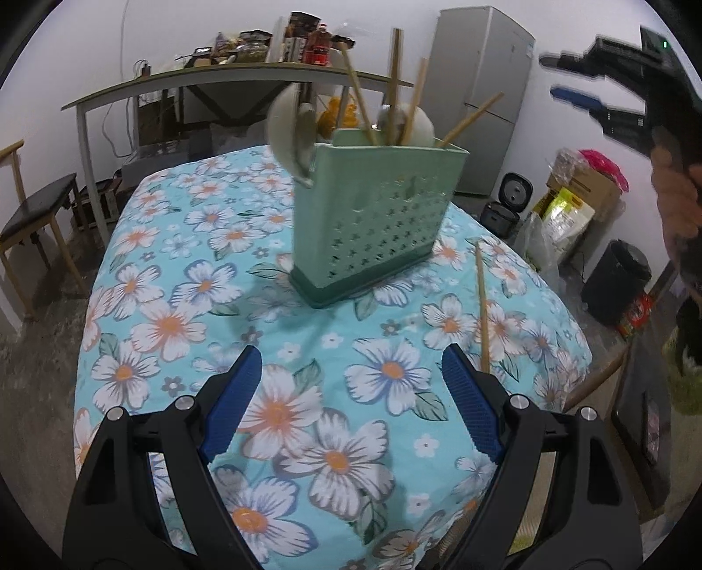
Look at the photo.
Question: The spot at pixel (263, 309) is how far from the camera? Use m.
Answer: 0.22 metres.

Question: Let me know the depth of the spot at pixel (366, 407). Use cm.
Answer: 17 centimetres.

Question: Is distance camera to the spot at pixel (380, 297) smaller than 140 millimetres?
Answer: No.

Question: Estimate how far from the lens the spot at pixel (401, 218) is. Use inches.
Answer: 10 inches.

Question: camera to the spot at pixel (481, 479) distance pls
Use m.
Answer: 0.14 metres.

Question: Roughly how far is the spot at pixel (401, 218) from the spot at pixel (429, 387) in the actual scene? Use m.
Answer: 0.15 metres.

